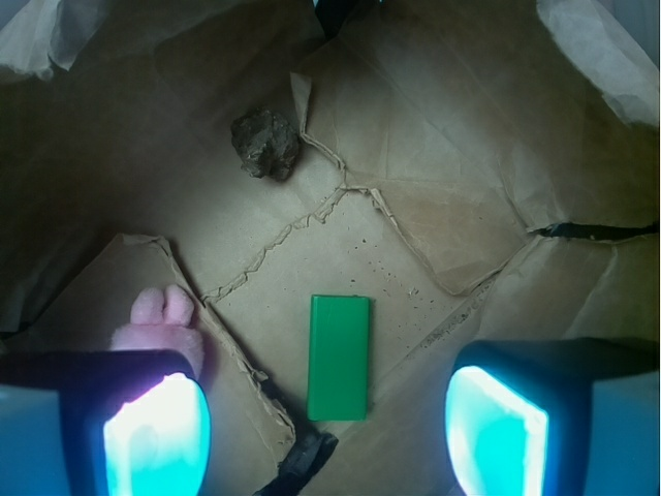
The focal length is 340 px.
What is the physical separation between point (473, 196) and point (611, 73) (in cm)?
11.7

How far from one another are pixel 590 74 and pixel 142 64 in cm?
15.4

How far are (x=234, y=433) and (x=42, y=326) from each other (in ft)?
0.410

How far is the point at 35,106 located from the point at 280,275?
0.130 metres

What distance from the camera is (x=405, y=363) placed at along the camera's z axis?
18.5cm

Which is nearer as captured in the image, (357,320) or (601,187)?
(601,187)

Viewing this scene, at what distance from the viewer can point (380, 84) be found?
18.3 cm

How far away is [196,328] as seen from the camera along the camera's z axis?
0.595ft

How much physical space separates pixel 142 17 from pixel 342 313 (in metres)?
0.150

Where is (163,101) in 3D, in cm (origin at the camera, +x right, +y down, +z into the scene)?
(-7.3, -7.2, 15.9)

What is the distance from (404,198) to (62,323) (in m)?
0.203

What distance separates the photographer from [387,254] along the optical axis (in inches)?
7.49

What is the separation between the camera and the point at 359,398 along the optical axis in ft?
0.559

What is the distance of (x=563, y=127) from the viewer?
0.431ft

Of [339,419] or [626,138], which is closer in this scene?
[626,138]

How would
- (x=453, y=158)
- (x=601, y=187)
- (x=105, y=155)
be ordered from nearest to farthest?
(x=601, y=187) → (x=105, y=155) → (x=453, y=158)

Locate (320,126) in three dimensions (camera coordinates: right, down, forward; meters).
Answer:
(0.003, -0.067, 0.181)

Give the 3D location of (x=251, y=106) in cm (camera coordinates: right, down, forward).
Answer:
(-3.5, -8.1, 18.8)

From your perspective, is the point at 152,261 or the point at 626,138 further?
the point at 152,261

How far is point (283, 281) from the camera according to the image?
0.190 meters

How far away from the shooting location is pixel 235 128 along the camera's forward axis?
17.2 cm

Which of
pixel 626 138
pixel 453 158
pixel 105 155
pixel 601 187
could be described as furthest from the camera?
pixel 453 158

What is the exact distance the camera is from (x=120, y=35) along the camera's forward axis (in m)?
0.115
